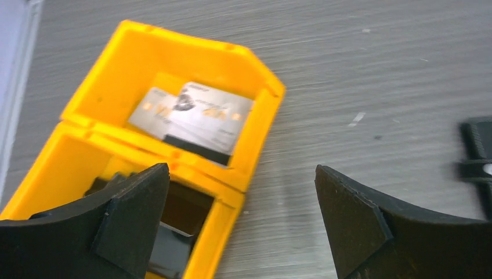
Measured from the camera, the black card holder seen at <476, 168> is 241 millimetres away.
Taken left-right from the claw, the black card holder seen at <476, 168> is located 227 millimetres right.
